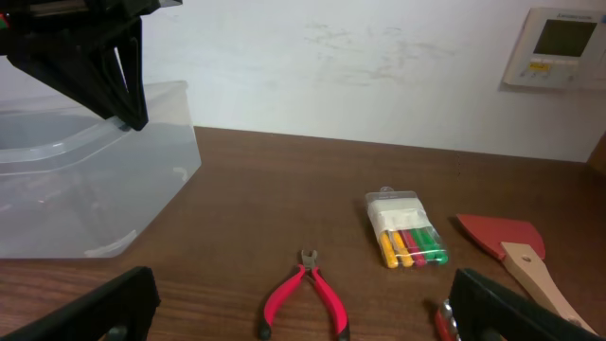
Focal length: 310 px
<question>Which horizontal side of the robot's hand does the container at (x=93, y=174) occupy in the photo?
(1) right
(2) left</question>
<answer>(2)</answer>
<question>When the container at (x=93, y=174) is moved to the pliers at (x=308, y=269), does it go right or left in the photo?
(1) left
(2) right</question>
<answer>(2)</answer>
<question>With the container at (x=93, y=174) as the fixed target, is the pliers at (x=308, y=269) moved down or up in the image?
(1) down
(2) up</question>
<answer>(2)</answer>
